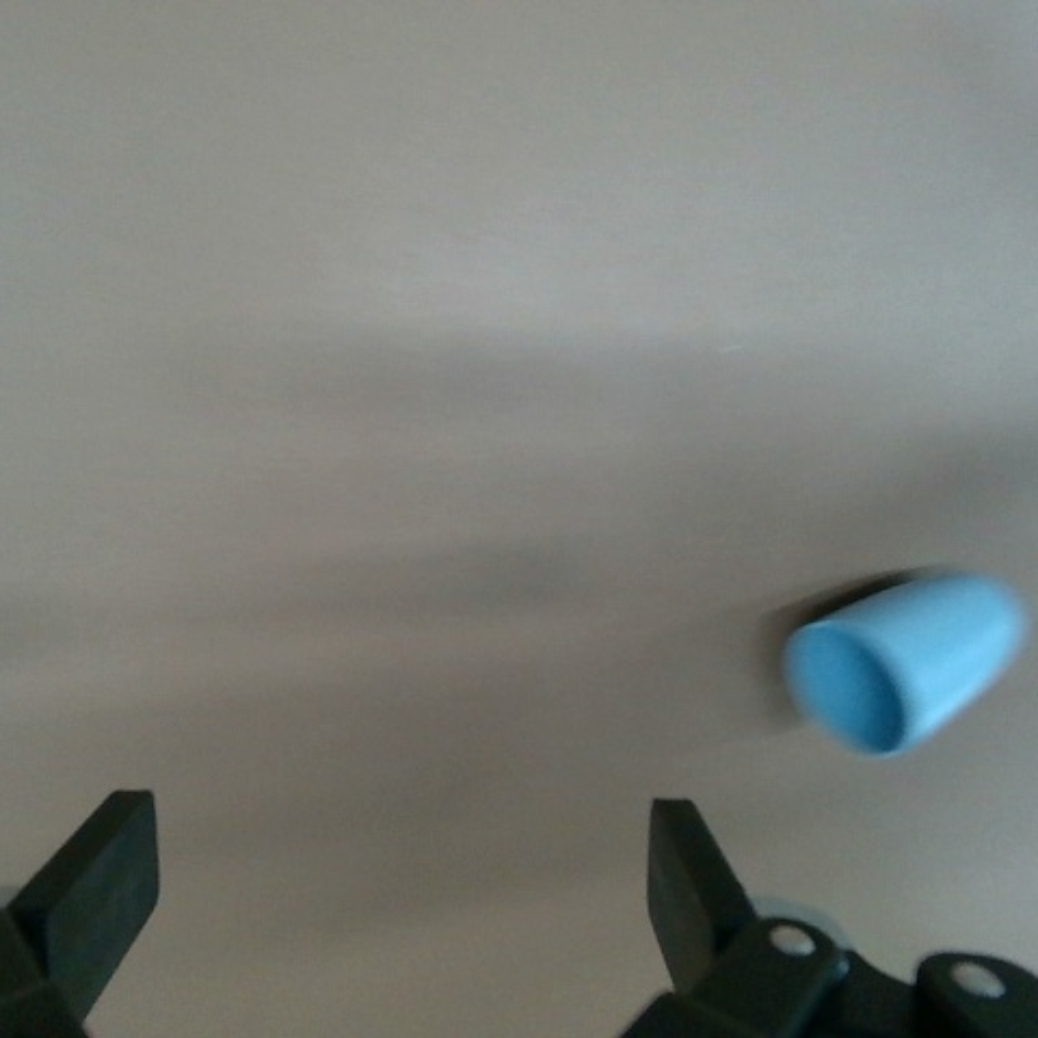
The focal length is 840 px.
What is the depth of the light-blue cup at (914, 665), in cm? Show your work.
Physical span ≈ 7.3 cm
Opposite edges: (882, 594), (942, 726)
Span in the image = sqrt((942 - 882)^2 + (726 - 594)^2) = 145 px
Distance = focal length * physical span / span in the image = 840 * 7.3 / 145 = 42.3 cm
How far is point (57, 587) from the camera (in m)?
0.326
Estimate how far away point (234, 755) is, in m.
0.367
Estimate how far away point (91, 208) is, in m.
0.303
